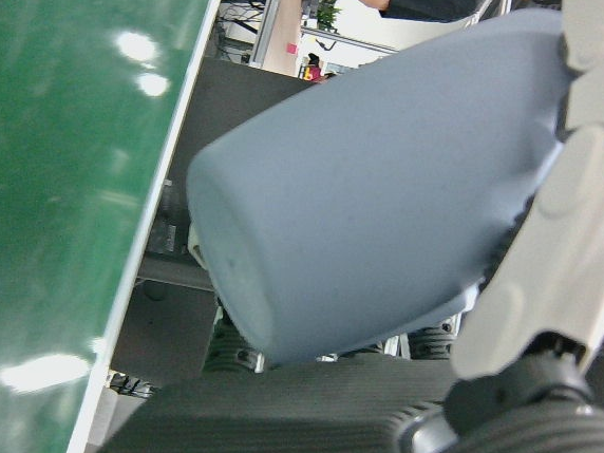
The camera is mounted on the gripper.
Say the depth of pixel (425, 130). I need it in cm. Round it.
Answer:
9 cm
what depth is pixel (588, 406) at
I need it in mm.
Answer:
64 mm
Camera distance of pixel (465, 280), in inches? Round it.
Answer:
4 in
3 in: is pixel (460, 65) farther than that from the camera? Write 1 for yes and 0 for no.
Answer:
1
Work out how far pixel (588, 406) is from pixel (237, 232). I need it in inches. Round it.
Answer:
3 in
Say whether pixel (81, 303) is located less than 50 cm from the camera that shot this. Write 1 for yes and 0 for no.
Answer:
1
